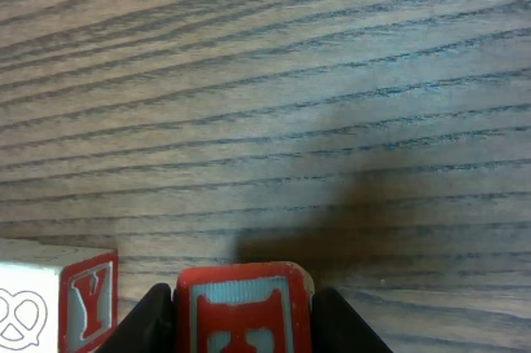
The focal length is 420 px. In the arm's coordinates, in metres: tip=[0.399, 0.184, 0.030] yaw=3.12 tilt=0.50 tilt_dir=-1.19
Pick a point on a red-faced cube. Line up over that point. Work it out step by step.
Red-faced cube: pixel (242, 300)
Where the gripper would land: (256, 308)
Offset right in the picture ≈ 0.001 m
Offset up in the picture ≈ 0.007 m
Picture right, in the arm's axes = (cos(yaw), sin(yaw)) = (cos(3.12), sin(3.12)) = (-1.000, 0.022)
Picture up, in the arm's axes = (-sin(yaw), cos(yaw)) = (-0.022, -1.000)
Move = offset right * picture right + offset up * picture up = 0.001 * (-1.000, 0.022) + 0.007 * (-0.022, -1.000) = (-0.001, -0.007) m
Goal = tip + move = (0.399, 0.184) + (-0.001, -0.007) = (0.398, 0.177) m
Length of the move = sqrt((-0.001)^2 + (-0.007)^2) = 0.007 m
Lined up before moving (within 0.02 m)? 0.007 < 0.02, so yes
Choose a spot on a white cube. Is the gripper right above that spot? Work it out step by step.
White cube: pixel (44, 292)
Where the gripper would land: (256, 308)
Offset right in the picture ≈ -0.063 m
Offset up in the picture ≈ -0.003 m
Picture right, in the arm's axes = (cos(yaw), sin(yaw)) = (cos(3.12), sin(3.12)) = (-1.000, 0.022)
Picture up, in the arm's axes = (-sin(yaw), cos(yaw)) = (-0.022, -1.000)
Move = offset right * picture right + offset up * picture up = -0.063 * (-1.000, 0.022) + (-0.003) * (-0.022, -1.000) = (0.063, 0.002) m
Goal = tip + move = (0.399, 0.184) + (0.063, 0.002) = (0.462, 0.186) m
Length of the move = sqrt(0.063^2 + 0.002^2) = 0.063 m
Lined up (within 0.02 m)? 0.063 >= 0.02, so no
